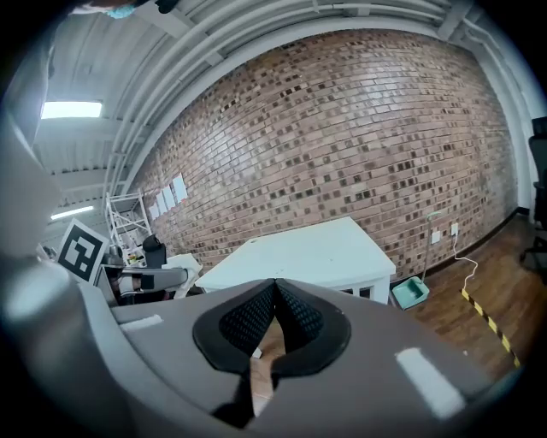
Seen from the camera, the point at [258, 97] lies at a depth of eighty-two centimetres.
Seen from the camera, the table @ [307, 256] lies at a depth of fifty centimetres.
Seen from the camera, the point at [355, 122] lies at a depth of sixty-seven centimetres.
